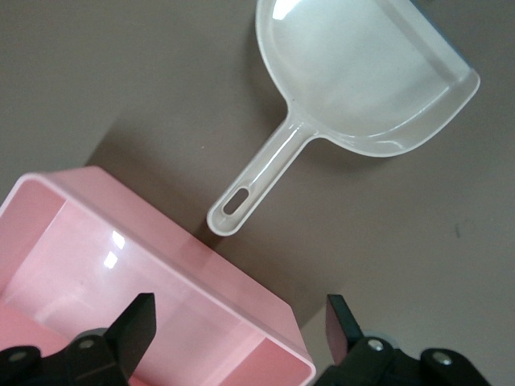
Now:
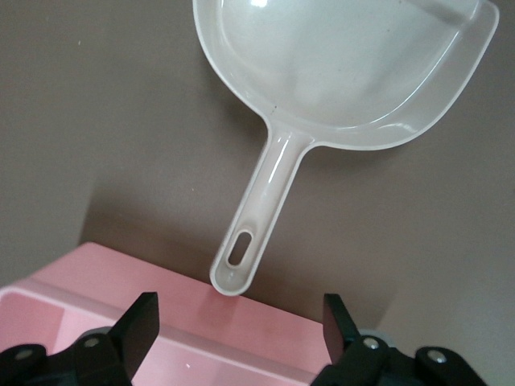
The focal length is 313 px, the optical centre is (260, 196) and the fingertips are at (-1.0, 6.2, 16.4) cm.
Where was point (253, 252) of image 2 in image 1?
[245, 208]
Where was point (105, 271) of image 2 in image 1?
[108, 191]
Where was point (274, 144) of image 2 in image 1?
[287, 127]
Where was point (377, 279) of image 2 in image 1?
[332, 269]
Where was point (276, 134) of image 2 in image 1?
[292, 119]
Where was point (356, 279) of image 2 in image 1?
[315, 264]
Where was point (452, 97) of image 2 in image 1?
[430, 134]
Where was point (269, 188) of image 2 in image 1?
[273, 160]
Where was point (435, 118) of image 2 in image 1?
[415, 145]
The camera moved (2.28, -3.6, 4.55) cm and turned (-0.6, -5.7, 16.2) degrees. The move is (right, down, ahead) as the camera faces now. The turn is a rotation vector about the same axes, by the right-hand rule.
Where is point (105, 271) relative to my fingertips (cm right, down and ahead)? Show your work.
In image 1: (108, 191)
Lens distortion: small
With the camera's turn undone = (108, 191) rotated by (0.6, 5.7, -16.2) degrees = (148, 225)
Shift in y = 225 - 271 = -46 px
Pixels from centre = 225 - 196 = 29 px
Depth = (focal length * move down - pixels from centre * move ahead) / shift = (313 * (-3.6) - 29 * 4.55) / (-46) = (-1126.8 - 131.95) / (-46) = -1258.75 / (-46) = 27.4 cm
Right of the camera = (x - centre x) * depth / focal length = (105 - 260) * 27.4 / 313 = -13.6 cm
Down from the camera = (y - centre y) * depth / focal length = (271 - 196) * 27.4 / 313 = 6.6 cm
Offset = (right, down, depth) - fingertips = (-13.6, 6.6, 27.4) - (-1.0, 6.2, 16.4) = (-12.6, 0.4, 11.0) cm
Between the fingers? no
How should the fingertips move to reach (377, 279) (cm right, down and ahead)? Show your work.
In image 1: (332, 269)
Lens distortion: small
With the camera's turn undone = (332, 269) rotated by (0.6, 5.7, -16.2) degrees = (383, 240)
Shift in y = 240 - 279 = -39 px
Pixels from centre = 240 - 196 = 44 px
Depth = (focal length * move down - pixels from centre * move ahead) / shift = (313 * (-3.6) - 44 * 4.55) / (-39) = (-1126.8 - 200.2) / (-39) = -1327 / (-39) = 34.0 cm
Right of the camera ≈ 12.9 cm
Down from the camera ≈ 9.1 cm
Offset = (right, down, depth) - fingertips = (12.9, 9.1, 34.0) - (-1.0, 6.2, 16.4) = (13.9, 2.9, 17.6) cm
Between the fingers? no
